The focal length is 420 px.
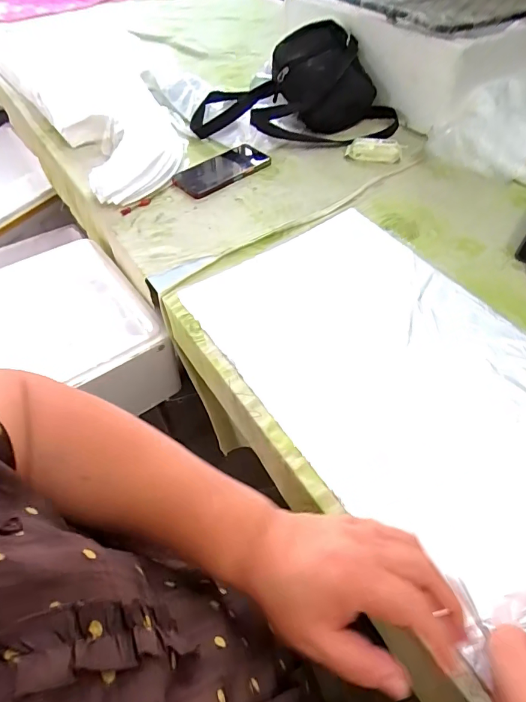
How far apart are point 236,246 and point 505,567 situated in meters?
0.478

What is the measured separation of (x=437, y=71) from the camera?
70.9cm

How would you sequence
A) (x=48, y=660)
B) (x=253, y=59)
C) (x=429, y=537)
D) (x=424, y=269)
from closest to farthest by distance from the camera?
(x=48, y=660), (x=429, y=537), (x=424, y=269), (x=253, y=59)

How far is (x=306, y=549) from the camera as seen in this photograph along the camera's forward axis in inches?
11.28

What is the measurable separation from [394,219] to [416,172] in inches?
5.18

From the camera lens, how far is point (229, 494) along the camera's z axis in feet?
1.040

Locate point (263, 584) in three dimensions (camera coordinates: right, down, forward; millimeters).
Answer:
(1, 154, 281)

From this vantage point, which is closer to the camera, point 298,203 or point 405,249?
point 405,249

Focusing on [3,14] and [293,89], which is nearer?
[293,89]

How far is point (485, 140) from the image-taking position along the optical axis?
0.694m

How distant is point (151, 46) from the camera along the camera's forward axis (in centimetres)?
115.7

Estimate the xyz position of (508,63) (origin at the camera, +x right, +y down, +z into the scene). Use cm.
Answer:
(41.2, -48.2, 71.3)

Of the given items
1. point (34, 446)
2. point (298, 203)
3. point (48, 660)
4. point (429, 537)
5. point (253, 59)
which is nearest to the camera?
point (48, 660)

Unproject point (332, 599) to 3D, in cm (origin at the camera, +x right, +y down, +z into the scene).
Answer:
(4.4, 15.5, 26.6)

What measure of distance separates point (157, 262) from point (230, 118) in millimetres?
358

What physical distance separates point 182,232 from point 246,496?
1.461ft

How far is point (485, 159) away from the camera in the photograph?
690 millimetres

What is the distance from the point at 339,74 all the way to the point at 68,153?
1.760 feet

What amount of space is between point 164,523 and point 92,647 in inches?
4.65

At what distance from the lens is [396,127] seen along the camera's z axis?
77.2 centimetres

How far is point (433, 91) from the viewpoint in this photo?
0.732 metres

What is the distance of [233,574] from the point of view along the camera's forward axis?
0.288 metres

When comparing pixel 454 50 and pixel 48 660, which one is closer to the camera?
pixel 48 660
